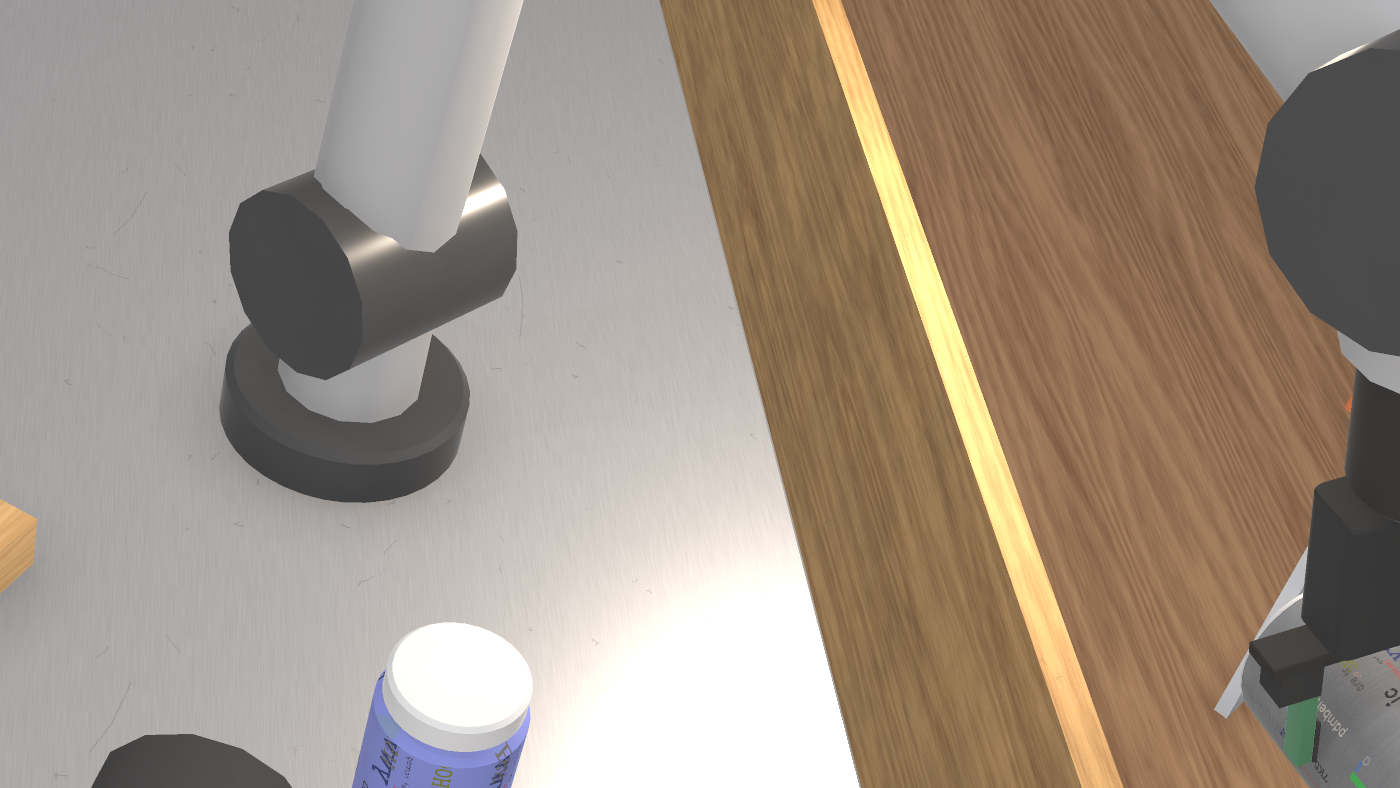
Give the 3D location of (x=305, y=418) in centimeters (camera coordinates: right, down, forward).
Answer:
(-20.1, 1.2, 120.2)

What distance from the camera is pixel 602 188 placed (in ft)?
4.847

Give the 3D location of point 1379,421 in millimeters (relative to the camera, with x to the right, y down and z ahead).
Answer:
(224, 9, 778)

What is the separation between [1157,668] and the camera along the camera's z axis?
7.202ft

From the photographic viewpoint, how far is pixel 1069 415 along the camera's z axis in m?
2.454

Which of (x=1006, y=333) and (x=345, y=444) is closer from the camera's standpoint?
(x=345, y=444)

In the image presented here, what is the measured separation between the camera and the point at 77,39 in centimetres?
146.1

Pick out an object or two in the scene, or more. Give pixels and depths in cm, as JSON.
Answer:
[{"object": "jar", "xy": [447, 712], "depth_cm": 93.6}]

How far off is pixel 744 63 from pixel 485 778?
30.45 inches

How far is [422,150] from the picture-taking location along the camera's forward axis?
109.6cm

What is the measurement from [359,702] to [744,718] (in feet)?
0.626

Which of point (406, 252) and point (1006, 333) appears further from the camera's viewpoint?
point (1006, 333)

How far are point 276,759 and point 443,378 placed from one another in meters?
0.253

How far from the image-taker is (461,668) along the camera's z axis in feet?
3.136

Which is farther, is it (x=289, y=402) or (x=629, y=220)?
(x=629, y=220)

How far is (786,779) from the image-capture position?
114.5 cm

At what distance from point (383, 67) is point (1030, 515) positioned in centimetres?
135.9

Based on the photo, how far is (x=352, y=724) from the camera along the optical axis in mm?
1104
